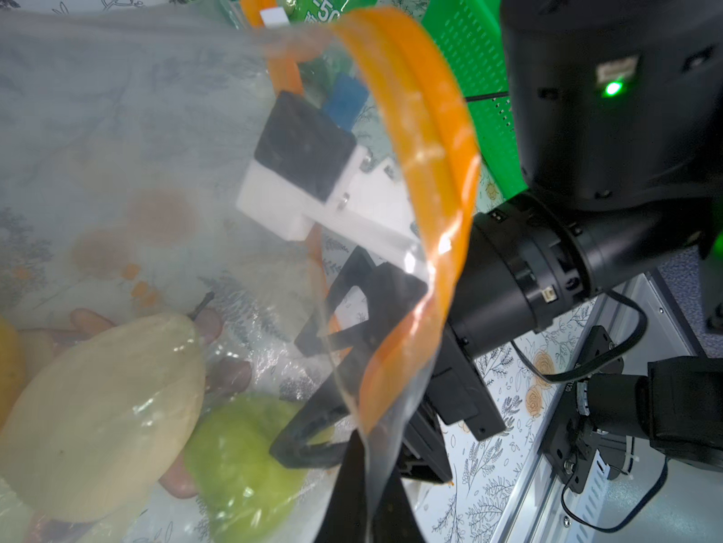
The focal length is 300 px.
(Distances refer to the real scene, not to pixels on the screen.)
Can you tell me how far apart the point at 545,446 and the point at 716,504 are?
42.4 centimetres

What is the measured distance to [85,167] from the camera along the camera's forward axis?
234 mm

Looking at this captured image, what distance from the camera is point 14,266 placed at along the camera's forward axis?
7.62 inches

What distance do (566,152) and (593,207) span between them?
0.027m

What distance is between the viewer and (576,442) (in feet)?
1.135

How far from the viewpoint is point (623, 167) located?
0.095 meters

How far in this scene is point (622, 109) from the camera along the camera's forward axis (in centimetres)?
8.1

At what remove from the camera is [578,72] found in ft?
0.256

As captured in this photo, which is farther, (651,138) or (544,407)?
(544,407)

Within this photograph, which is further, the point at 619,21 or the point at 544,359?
the point at 544,359

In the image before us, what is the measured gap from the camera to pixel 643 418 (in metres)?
0.320

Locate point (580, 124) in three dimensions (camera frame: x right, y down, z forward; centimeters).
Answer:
(6.4, -4.0, 8.8)

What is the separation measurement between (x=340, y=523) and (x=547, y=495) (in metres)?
0.385

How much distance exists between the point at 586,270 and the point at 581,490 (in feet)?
1.173

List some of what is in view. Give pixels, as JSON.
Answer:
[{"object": "zip-top bag", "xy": [418, 155]}]

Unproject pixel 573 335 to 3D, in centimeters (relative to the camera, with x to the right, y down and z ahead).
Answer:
(28.4, 8.1, 40.7)

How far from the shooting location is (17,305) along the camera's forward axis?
189mm

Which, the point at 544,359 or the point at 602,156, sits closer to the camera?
the point at 602,156
